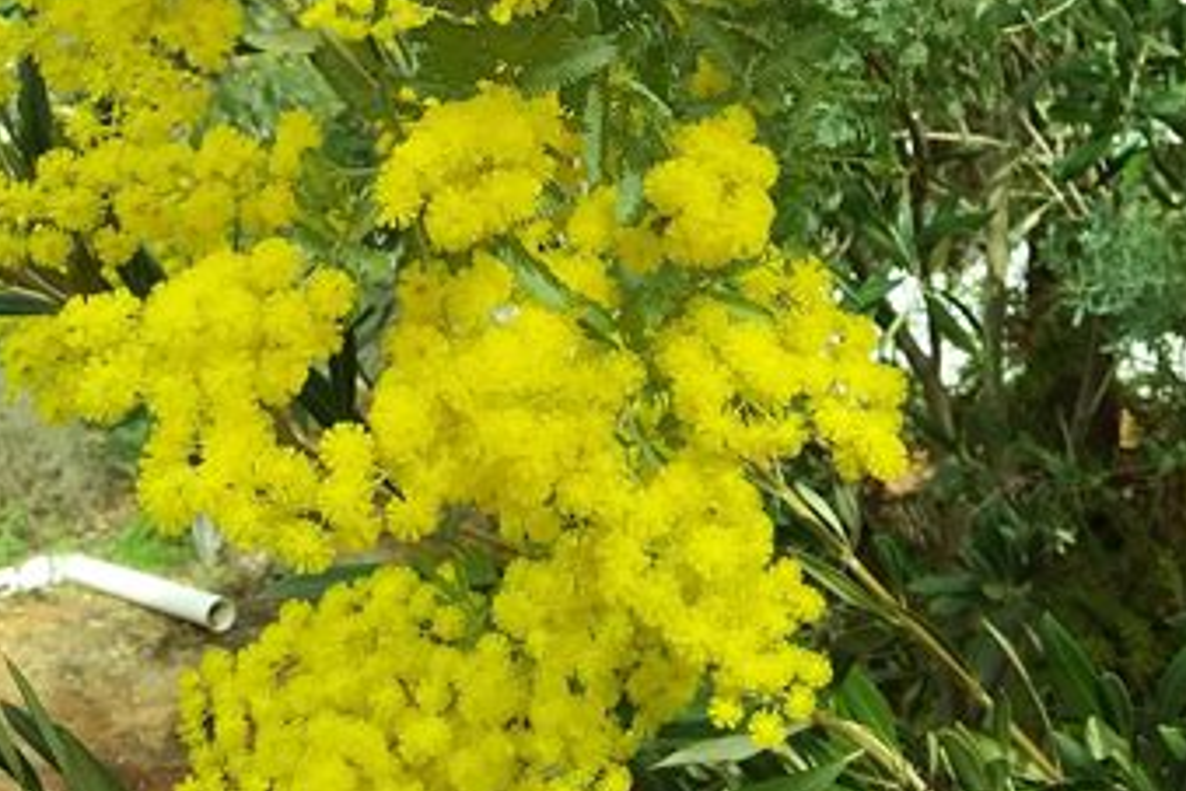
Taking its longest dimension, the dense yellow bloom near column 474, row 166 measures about 2.7 inches.
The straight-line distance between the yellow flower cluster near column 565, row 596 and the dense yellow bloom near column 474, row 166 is 6.2 inches.
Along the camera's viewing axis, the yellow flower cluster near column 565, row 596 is 42.4 inches out.
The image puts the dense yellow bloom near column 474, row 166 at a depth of 40.9 inches.
